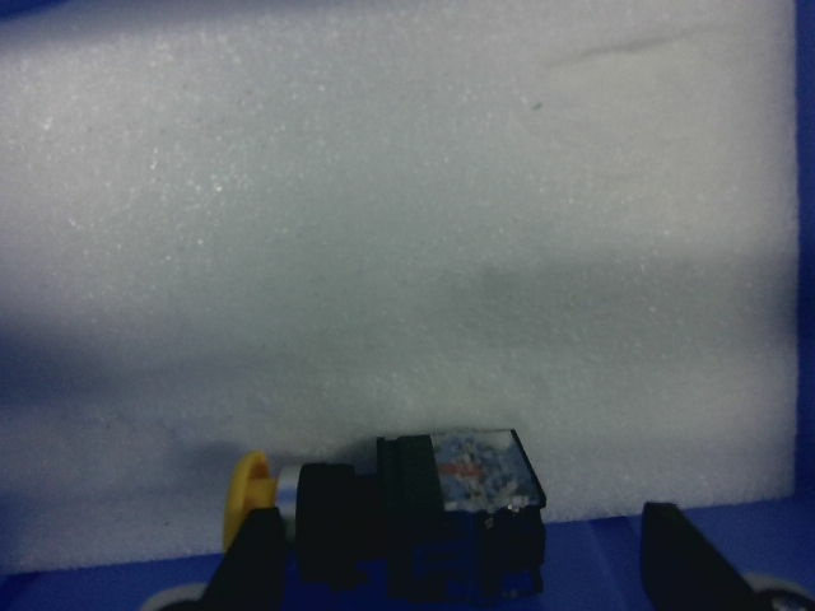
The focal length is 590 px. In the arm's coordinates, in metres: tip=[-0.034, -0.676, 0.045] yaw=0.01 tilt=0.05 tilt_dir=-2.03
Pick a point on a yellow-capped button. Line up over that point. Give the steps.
Yellow-capped button: at (408, 516)
Where the gripper would land: (457, 519)
Error right in the image ≈ -0.012 m
Error up in the image ≈ 0.012 m
Image right, in the arm's axes = (cos(yaw), sin(yaw)) = (cos(0.01), sin(0.01)) = (1.000, 0.010)
Image up, in the arm's axes = (-sin(yaw), cos(yaw)) = (-0.010, 1.000)
Move = error right · image right + error up · image up = -0.012 · (1.000, 0.010) + 0.012 · (-0.010, 1.000) = (-0.012, 0.012) m
New position = tip + move = (-0.034, -0.676) + (-0.012, 0.012) = (-0.046, -0.664) m
Distance to move = √((-0.012)² + 0.012²) = 0.017 m
Already lined up (within 0.02 m)? 0.017 < 0.02, so yes
